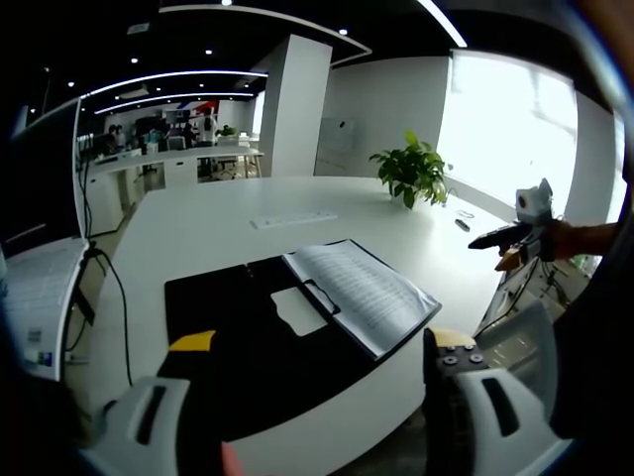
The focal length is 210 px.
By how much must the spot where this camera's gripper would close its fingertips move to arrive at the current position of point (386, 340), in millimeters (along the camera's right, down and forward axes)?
(102, 105, 176)

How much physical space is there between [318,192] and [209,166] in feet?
12.700

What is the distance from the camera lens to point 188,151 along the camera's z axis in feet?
7.454

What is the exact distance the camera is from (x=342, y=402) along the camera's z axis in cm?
20.4

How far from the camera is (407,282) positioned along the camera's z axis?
1.416 feet

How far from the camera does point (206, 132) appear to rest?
3.527m

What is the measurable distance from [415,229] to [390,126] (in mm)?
2530

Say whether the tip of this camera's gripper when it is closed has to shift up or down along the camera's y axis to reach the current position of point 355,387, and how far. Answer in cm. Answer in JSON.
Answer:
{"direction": "down", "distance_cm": 14.2}

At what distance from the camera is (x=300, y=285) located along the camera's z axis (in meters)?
0.394

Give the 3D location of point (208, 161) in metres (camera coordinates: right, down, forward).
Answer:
(-2.363, -1.613, 3.743)

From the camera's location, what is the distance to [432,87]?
6.356 feet

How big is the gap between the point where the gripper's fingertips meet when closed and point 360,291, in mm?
285

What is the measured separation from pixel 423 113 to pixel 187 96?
6.976 m

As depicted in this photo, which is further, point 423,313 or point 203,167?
point 203,167

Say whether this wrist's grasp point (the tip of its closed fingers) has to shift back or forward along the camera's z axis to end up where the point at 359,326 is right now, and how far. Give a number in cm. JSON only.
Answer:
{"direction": "forward", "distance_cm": 20.0}

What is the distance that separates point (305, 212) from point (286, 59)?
2.719 meters

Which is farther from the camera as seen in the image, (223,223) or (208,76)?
(208,76)

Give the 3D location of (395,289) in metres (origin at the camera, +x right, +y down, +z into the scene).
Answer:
(0.156, 0.106, 0.406)

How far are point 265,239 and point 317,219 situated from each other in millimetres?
217

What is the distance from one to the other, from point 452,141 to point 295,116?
84.43 inches

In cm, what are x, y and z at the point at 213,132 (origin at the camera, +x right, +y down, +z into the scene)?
(-227.8, -223.7, 361.4)

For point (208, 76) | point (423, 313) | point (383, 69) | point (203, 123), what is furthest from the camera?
point (208, 76)

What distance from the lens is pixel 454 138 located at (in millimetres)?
1978

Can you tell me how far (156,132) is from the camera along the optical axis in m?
3.303

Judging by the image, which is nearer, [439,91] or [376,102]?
[439,91]

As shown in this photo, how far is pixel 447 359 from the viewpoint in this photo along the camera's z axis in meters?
0.064

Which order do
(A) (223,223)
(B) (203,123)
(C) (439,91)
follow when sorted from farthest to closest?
(B) (203,123) > (C) (439,91) > (A) (223,223)
